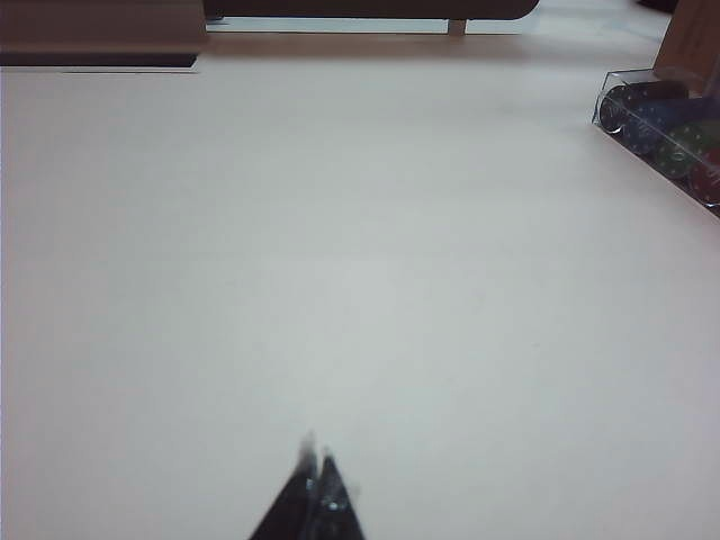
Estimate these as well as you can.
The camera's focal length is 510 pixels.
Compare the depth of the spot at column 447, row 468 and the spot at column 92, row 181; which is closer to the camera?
spot at column 447, row 468
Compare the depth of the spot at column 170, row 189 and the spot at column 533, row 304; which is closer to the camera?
spot at column 533, row 304
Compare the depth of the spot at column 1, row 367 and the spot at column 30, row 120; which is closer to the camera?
spot at column 1, row 367
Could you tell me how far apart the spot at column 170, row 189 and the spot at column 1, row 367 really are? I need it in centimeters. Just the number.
17.2
